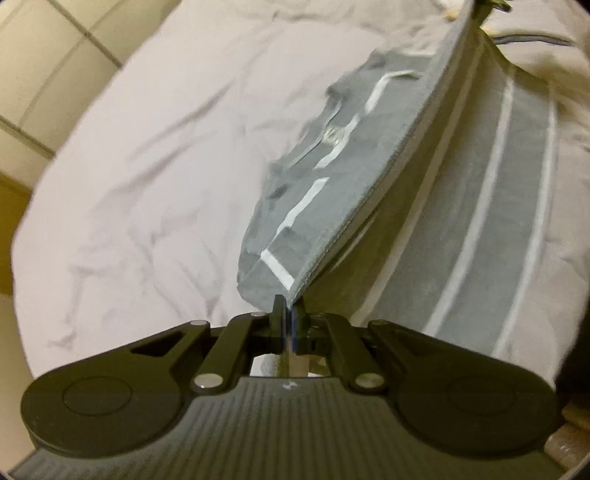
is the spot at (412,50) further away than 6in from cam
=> yes
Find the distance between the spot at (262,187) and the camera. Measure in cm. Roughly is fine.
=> Roughly 37cm.
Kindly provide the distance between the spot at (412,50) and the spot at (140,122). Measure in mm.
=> 591mm
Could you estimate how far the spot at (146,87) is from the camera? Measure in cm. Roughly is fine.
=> The depth is 60cm.
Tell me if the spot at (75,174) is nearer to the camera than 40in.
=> yes
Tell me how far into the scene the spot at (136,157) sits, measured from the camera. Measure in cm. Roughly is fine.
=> I'd say 48cm.
